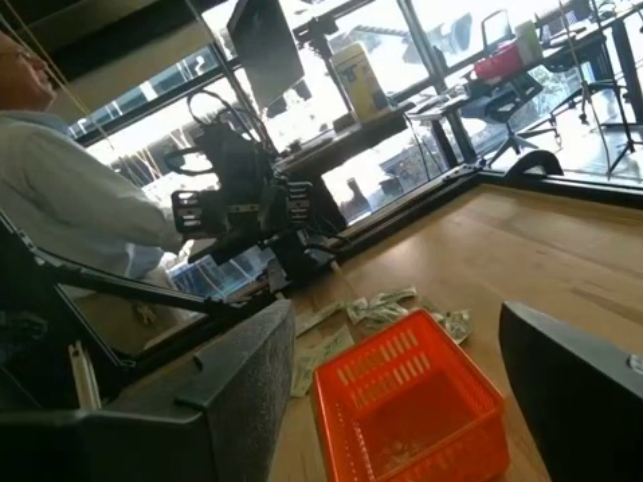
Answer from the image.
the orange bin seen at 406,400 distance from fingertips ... 11 inches
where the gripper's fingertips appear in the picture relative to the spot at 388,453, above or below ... above
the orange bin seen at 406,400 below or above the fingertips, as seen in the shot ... below
